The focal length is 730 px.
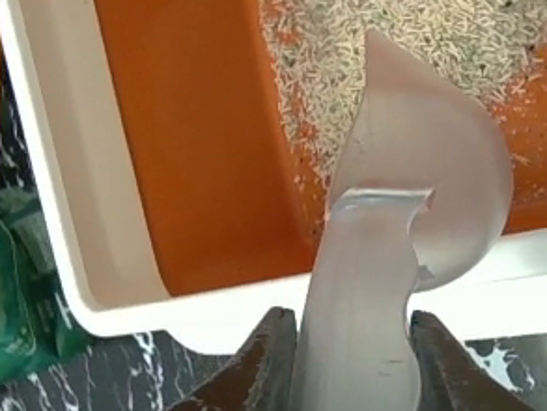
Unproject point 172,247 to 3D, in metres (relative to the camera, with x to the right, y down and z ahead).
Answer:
(-0.055, 0.024, 0.417)

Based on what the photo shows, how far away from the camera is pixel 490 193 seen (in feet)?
0.596

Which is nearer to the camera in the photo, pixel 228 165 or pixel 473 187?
pixel 473 187

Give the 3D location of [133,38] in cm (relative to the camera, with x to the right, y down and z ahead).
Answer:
(-7.7, -9.4, 42.8)

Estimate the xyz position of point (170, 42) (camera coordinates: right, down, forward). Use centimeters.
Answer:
(-5.9, -9.5, 44.3)

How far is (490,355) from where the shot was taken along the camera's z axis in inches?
15.60

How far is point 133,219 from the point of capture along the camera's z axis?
40.2cm

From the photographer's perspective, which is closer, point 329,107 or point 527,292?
point 527,292

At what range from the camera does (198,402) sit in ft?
0.320

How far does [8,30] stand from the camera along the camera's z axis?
1.212 feet

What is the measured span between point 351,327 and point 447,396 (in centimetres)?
4.6

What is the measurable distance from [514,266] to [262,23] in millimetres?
300

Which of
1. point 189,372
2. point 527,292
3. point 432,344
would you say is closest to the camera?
point 432,344

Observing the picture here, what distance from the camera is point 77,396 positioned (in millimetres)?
726

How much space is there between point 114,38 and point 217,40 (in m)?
0.068

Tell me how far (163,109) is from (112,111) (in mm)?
32

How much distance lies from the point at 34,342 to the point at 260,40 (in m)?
0.281

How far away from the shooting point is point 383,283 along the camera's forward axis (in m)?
0.149

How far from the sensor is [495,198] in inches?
7.18

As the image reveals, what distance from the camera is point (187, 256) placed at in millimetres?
422

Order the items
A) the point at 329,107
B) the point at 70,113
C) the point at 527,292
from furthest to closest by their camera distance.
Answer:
the point at 329,107 → the point at 70,113 → the point at 527,292

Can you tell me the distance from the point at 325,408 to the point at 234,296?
15.4cm
